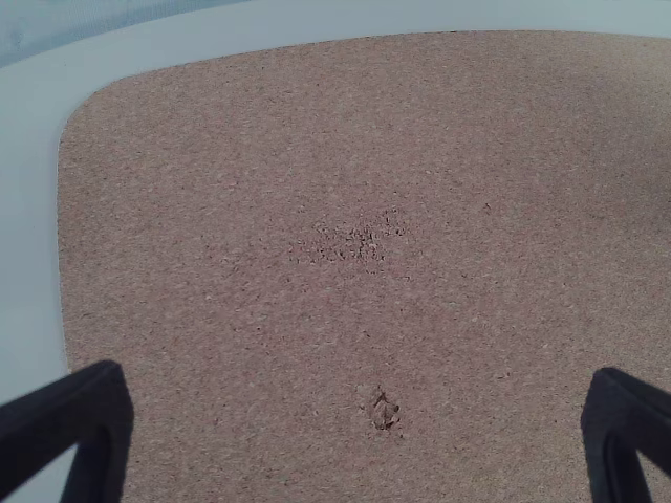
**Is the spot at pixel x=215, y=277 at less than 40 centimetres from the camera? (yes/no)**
Yes.

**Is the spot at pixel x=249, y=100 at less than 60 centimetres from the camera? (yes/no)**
Yes.

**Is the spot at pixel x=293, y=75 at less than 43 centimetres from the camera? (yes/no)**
Yes.

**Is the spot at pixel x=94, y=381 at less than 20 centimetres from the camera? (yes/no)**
Yes.

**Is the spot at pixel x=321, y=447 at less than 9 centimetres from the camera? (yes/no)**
No.

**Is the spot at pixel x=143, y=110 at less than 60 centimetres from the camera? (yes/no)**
Yes.

